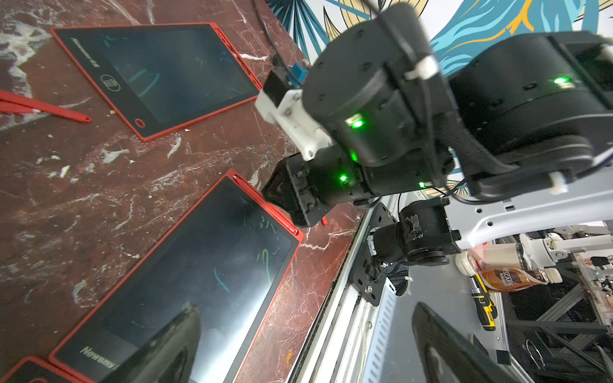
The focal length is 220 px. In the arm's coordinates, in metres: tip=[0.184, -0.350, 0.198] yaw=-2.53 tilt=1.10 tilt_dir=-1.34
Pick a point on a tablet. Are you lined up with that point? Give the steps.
Tablet: at (171, 73)
Spot straight below the gripper: (201, 314)
Gap right in the picture ≈ -0.102 m
Gap up in the picture ≈ 0.274 m
Picture right, in the arm's axes = (cos(yaw), sin(yaw)) = (cos(-2.53), sin(-2.53)) = (-0.819, -0.574)
Picture up, in the arm's axes = (-sin(yaw), cos(yaw)) = (0.574, -0.819)
Move = gap right × picture right + gap up × picture up = -0.102 × (-0.819, -0.574) + 0.274 × (0.574, -0.819) = (0.241, -0.166) m
Goal = tip + move = (0.184, -0.350) + (0.241, -0.166) = (0.425, -0.516) m
Length of the move = √(0.241² + (-0.166)²) = 0.293 m
Lined up (within 0.02 m)? 0.293 ≥ 0.02, so no
